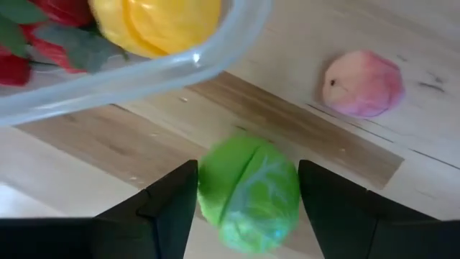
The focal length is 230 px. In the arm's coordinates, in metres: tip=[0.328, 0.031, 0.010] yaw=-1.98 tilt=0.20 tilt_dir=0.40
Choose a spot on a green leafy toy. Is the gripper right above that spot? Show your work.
Green leafy toy: pixel (247, 194)
Spot straight below the gripper: (253, 172)
Error right in the picture ≈ -0.001 m
Error up in the picture ≈ 0.001 m
Picture right, in the arm's axes = (cos(yaw), sin(yaw)) = (cos(-1.98), sin(-1.98)) = (-0.398, -0.917)
Picture up, in the arm's axes = (-sin(yaw), cos(yaw)) = (0.917, -0.398)
Move = error right × picture right + error up × picture up = -0.001 × (-0.398, -0.917) + 0.001 × (0.917, -0.398) = (0.001, 0.001) m
Target = tip + move = (0.328, 0.031) + (0.001, 0.001) = (0.329, 0.032) m
Distance to move = √(0.001² + 0.001²) = 0.001 m
Lined up (within 0.02 m)? 0.001 < 0.02, so yes
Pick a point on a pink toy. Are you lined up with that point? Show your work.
Pink toy: pixel (362, 82)
Spot straight below the gripper: (253, 172)
Error right in the picture ≈ 0.043 m
Error up in the picture ≈ 0.041 m
Picture right, in the arm's axes = (cos(yaw), sin(yaw)) = (cos(-1.98), sin(-1.98)) = (-0.398, -0.917)
Picture up, in the arm's axes = (-sin(yaw), cos(yaw)) = (0.917, -0.398)
Move = error right × picture right + error up × picture up = 0.043 × (-0.398, -0.917) + 0.041 × (0.917, -0.398) = (0.020, -0.056) m
Target = tip + move = (0.328, 0.031) + (0.020, -0.056) = (0.348, -0.025) m
Distance to move = √(0.020² + (-0.056)²) = 0.059 m
Lined up (within 0.02 m)? 0.059 ≥ 0.02, so no
